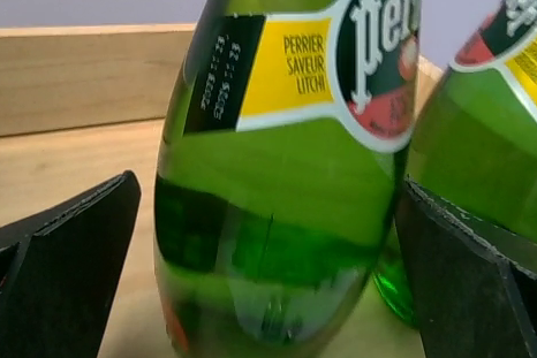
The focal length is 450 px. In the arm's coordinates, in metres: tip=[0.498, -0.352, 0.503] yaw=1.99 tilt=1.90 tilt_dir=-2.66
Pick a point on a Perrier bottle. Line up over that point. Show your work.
Perrier bottle: at (282, 151)
Where the gripper would land: (243, 291)
Error right in the picture ≈ -0.001 m
Error up in the picture ≈ -0.041 m (measured in the arm's xy plane; from this camera angle, the point appears above the landing spot)
Picture right, in the arm's axes = (cos(yaw), sin(yaw)) = (cos(1.99), sin(1.99)) = (-0.407, 0.913)
Picture up, in the arm's axes = (-sin(yaw), cos(yaw)) = (-0.913, -0.407)
Move = error right × picture right + error up × picture up = -0.001 × (-0.407, 0.913) + (-0.041) × (-0.913, -0.407) = (0.038, 0.016) m
New position = tip + move = (0.498, -0.352) + (0.038, 0.016) = (0.536, -0.336) m
Length of the move = √(0.038² + 0.016²) = 0.041 m
Already lined up (within 0.02 m)? 0.041 ≥ 0.02, so no
